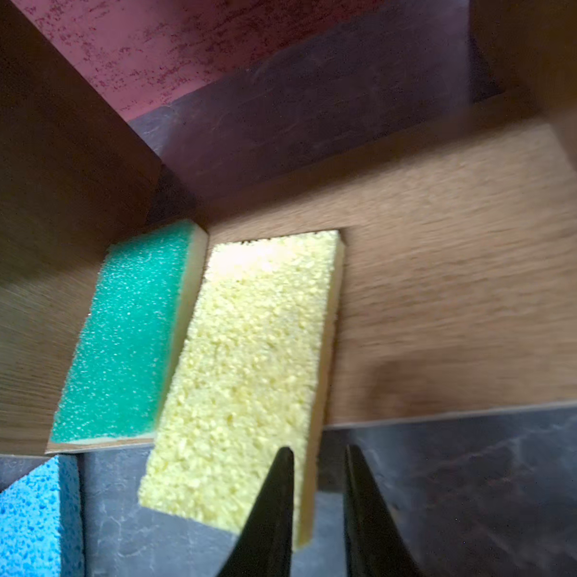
Need the left-right offset of the bright yellow rectangular foam sponge at column 249, row 383 wrt the fingertips.
[A] right: 2.5 cm
[B] left: 2.5 cm
=> [B] left: 2.5 cm
The bright yellow rectangular foam sponge at column 249, row 383: how far in front of the fingers, along the direction the hand points?
[A] 2.4 cm
[B] 4.6 cm
=> [B] 4.6 cm
